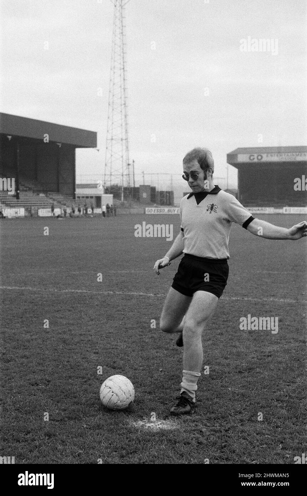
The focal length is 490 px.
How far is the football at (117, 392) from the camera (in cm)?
392.4
